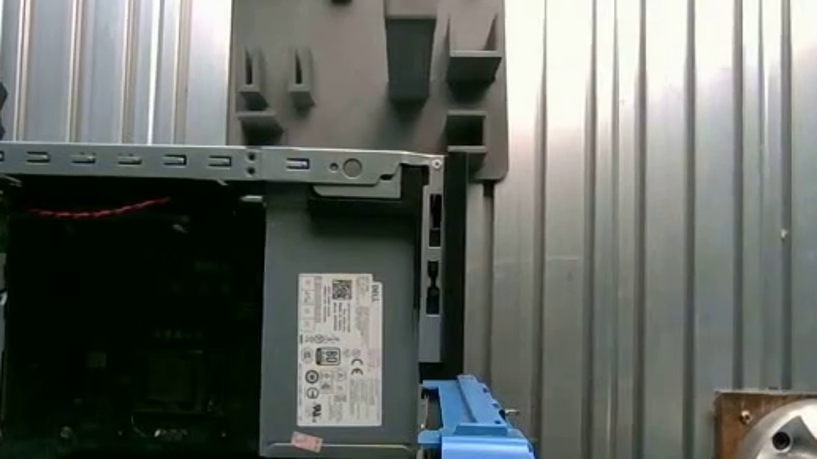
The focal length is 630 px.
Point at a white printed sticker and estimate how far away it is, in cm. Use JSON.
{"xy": [338, 304], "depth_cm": 31.8}
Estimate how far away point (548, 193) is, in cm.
48.7
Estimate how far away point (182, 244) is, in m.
0.453
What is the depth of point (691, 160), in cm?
49.4
